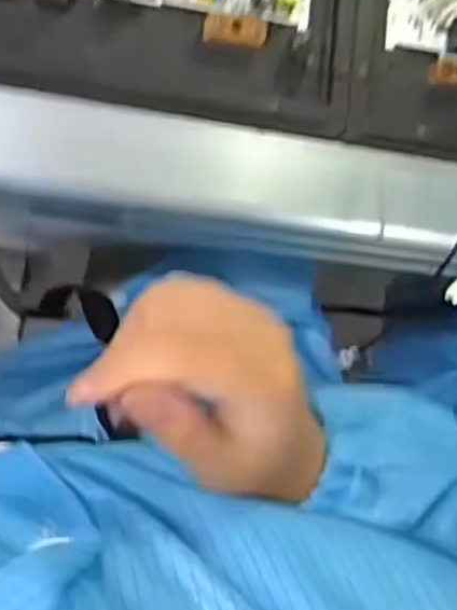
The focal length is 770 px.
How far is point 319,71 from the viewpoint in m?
0.412

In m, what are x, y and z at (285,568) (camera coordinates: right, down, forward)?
(0.019, 0.090, 0.267)

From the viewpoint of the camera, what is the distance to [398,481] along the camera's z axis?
32.1 cm

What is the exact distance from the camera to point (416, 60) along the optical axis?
0.427m

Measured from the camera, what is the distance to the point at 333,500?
12.67 inches

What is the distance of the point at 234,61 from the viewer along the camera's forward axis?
1.314ft

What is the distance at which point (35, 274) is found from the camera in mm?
549

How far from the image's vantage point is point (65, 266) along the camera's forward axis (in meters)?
0.557

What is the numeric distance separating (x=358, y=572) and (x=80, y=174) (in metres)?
0.339

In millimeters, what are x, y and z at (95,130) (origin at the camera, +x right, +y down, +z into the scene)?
(-89, -115, 505)

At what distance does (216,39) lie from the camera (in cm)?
39.5

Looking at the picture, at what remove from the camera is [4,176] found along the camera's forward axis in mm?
511

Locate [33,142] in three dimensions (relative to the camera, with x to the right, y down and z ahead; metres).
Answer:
(-0.130, -0.108, 0.504)
